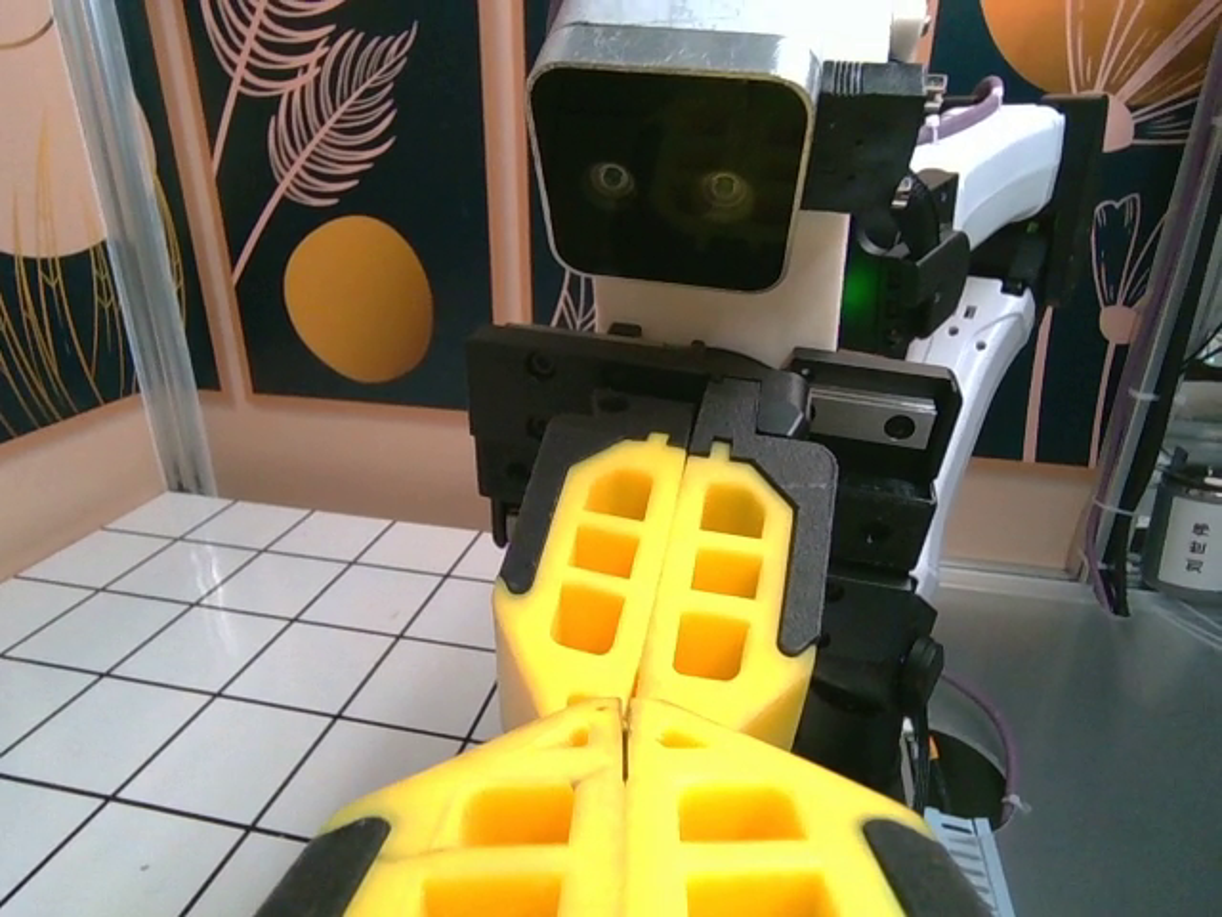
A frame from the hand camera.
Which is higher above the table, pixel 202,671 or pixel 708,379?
Pixel 708,379.

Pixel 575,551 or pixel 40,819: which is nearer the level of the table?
Pixel 40,819.

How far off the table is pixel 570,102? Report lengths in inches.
About 15.3 inches.

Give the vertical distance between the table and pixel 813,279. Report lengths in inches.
About 14.2 inches.

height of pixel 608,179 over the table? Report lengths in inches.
About 14.9 inches.

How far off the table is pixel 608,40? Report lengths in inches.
About 15.7 inches.

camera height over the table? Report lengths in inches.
About 15.1 inches.

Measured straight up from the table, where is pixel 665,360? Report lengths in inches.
About 13.5 inches.

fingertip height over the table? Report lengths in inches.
About 12.4 inches.

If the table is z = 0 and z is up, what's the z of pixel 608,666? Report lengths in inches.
About 12.4 inches.

